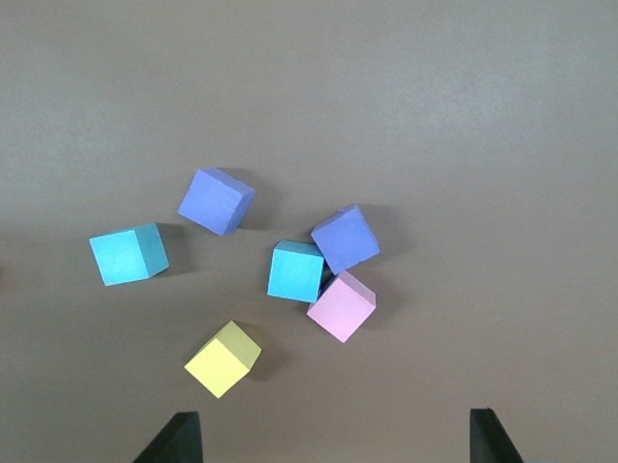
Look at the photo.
Quick one: is the yellow foam cube leftward of the tool tip? (Y/N) Y
How far left or right of the fingertips is the light blue block at (x=297, y=267)? The left/right displacement of the light blue block at (x=297, y=267) relative to the tool tip is 0.069 metres to the left.
What's the straight-line gap from fingertip to the purple block at (x=344, y=237)? The gap between the jaw tips and the purple block at (x=344, y=237) is about 0.384 metres.
How far forward of the tool tip is the yellow foam cube, along the tool axis? The approach-axis offset between the TCP and the yellow foam cube is 0.395 metres.
